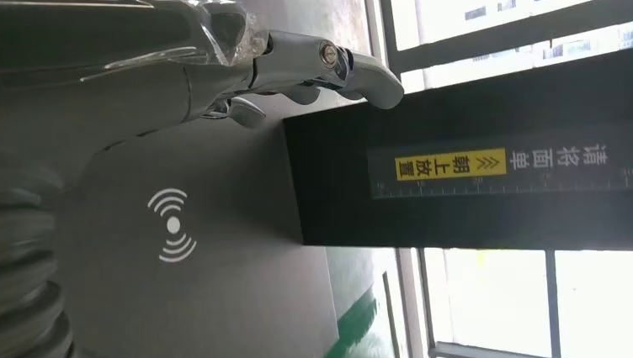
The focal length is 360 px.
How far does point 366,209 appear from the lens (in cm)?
35.8

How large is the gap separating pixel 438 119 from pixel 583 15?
88.42 inches

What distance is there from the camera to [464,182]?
0.305 meters

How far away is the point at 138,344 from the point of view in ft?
0.720

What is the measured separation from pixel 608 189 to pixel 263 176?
10.94 inches

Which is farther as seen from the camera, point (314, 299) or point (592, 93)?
point (314, 299)

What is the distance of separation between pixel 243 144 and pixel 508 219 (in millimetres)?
237

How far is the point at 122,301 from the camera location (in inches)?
8.43

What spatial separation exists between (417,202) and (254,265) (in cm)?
16.1

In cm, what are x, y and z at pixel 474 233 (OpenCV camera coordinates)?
(13.3, 4.6, 30.7)

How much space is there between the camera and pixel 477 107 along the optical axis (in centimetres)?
29.1

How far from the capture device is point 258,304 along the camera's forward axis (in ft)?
1.104

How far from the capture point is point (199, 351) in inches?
10.43

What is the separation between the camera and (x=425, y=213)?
1.071 ft

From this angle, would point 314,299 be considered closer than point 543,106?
No

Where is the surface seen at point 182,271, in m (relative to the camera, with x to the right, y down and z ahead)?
(-0.098, 0.068, 0.259)

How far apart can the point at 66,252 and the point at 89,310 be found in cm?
3.5

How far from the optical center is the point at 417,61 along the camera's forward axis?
98.12 inches

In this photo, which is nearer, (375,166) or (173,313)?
(173,313)

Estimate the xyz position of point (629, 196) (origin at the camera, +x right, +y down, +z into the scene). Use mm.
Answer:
(214, 12, 250)

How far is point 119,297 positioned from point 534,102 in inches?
12.30

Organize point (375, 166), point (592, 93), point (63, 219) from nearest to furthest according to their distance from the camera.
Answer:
point (63, 219)
point (592, 93)
point (375, 166)

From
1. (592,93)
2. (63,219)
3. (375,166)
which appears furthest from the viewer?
(375,166)
